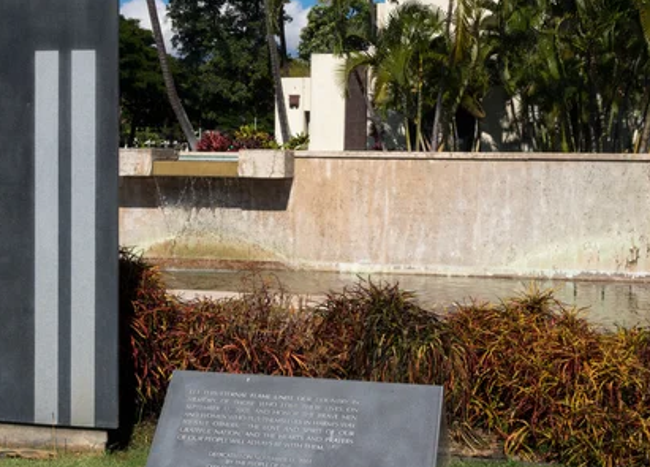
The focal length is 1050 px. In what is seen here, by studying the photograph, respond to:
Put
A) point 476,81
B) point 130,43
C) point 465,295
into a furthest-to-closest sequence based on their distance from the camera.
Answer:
point 130,43, point 476,81, point 465,295

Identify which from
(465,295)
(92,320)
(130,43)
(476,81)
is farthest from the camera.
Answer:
(130,43)

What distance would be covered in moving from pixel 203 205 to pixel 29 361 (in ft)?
32.7

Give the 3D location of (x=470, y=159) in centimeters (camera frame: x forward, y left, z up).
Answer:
(1541, -214, 109)

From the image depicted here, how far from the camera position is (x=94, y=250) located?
6480 millimetres

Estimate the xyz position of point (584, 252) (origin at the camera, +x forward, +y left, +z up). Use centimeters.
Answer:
(1523, -376, -27)

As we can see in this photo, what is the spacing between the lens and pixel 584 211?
15211mm

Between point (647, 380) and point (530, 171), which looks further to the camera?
point (530, 171)

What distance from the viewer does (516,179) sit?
50.2ft

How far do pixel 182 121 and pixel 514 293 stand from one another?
1367cm

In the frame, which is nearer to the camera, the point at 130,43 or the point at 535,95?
the point at 535,95

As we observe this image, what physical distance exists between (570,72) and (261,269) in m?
7.39

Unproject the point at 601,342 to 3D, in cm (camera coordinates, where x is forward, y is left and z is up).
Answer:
(708, -186, -73)

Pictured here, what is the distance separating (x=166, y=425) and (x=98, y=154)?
5.63 ft

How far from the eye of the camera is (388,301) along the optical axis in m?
7.40

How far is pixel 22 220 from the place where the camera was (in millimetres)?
6561

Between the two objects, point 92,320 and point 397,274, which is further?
point 397,274

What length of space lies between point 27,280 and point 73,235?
427 mm

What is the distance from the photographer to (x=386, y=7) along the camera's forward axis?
2463 centimetres

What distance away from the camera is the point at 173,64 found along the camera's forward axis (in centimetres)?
5178

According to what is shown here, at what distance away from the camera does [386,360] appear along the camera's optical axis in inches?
278

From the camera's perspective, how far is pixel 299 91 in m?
33.0

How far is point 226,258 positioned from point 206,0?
1468 inches
